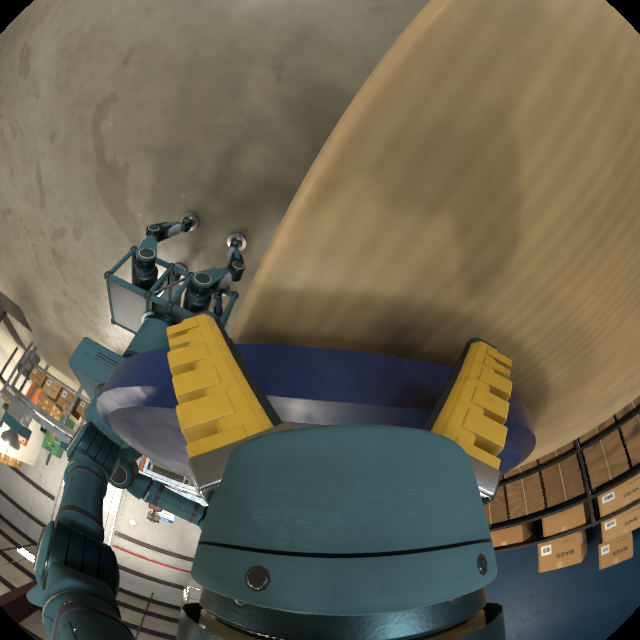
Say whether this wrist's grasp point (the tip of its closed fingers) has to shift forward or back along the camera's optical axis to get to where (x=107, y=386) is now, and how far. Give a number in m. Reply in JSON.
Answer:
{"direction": "forward", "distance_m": 0.060}

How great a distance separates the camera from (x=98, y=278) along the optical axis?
4.338 feet

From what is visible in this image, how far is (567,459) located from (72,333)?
5.95 metres

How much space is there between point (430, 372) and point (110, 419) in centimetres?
35.5

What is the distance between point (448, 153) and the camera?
80 mm

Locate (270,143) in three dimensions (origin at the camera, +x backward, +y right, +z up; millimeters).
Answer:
(-808, -187, 667)

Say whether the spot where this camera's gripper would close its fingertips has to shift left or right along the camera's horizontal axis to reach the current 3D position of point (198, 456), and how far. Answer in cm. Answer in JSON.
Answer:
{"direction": "left", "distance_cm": 3.8}

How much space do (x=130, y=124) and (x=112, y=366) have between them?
3.434 ft

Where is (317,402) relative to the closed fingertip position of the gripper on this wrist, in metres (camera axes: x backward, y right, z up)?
(-0.011, -0.012, -0.027)

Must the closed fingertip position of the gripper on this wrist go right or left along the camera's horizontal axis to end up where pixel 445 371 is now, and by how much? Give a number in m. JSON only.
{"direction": "right", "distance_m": 0.072}

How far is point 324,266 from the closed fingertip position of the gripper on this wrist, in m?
0.04

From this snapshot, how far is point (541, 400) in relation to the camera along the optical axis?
0.21 metres

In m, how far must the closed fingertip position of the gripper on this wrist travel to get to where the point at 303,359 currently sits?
0.04

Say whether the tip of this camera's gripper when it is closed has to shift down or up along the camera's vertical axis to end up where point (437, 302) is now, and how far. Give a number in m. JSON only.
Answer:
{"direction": "up", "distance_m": 0.025}

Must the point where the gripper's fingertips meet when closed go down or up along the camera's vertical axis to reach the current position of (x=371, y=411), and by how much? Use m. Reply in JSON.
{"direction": "down", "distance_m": 0.034}

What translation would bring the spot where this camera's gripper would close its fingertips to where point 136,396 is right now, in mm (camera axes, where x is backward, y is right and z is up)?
(-38, -149, -43)

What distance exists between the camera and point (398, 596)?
0.70 inches

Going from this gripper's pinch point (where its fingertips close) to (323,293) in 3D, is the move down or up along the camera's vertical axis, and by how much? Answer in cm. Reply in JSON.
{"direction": "up", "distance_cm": 2.9}

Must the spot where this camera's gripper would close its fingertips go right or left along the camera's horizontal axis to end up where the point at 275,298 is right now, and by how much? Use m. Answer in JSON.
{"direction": "left", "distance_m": 0.036}

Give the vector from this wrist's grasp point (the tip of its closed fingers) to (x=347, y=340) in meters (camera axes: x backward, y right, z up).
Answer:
(-0.044, 0.006, 0.002)
